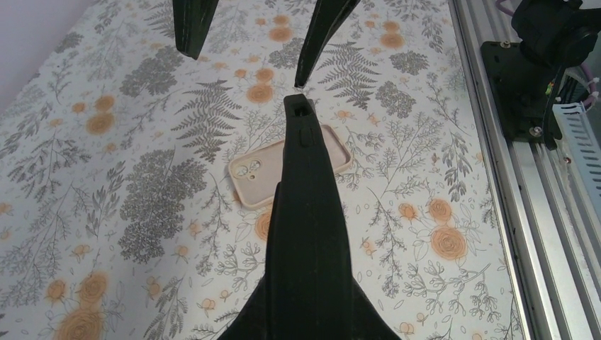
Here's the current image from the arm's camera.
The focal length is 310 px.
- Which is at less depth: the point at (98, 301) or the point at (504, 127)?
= point at (98, 301)
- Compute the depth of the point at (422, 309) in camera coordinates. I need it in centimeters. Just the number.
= 31.2
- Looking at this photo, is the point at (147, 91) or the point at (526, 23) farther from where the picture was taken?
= point at (147, 91)
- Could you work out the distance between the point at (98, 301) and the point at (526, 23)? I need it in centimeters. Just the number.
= 58.6
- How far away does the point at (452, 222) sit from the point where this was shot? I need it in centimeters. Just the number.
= 36.0
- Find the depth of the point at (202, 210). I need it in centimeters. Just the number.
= 37.3
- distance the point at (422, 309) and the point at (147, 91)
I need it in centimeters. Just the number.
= 48.1
